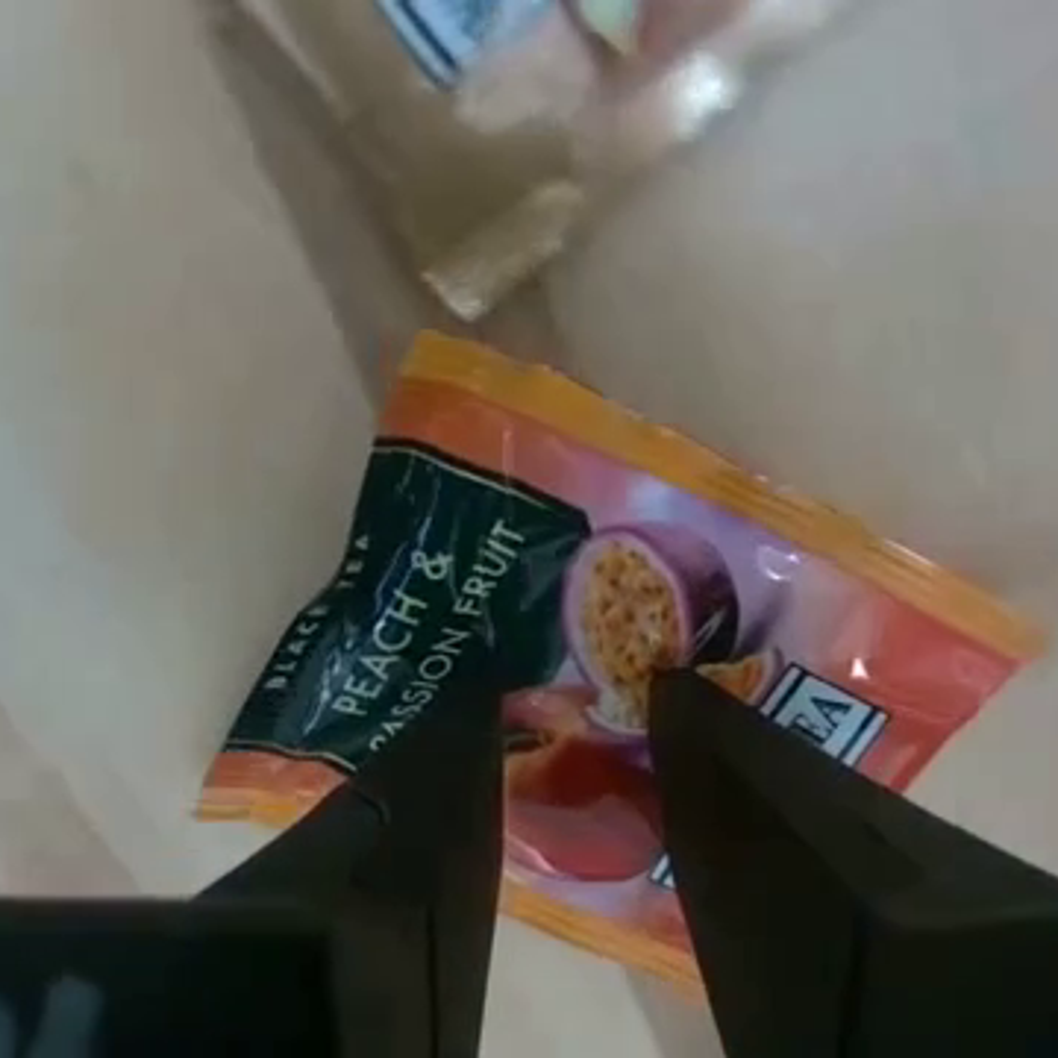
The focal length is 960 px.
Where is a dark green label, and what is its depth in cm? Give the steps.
Location: (442, 601)
Endpoints: (323, 588), (517, 686)
Apparent span = sqrt((517 - 323)^2 + (686 - 588)^2) = 217 px
Real span ≈ 2.2 cm
Depth = focal length * real span / apparent span = 960 * 2.2 / 217 = 9.7 cm
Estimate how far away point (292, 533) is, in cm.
9.6
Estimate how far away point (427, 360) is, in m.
0.09
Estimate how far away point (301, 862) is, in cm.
6.2
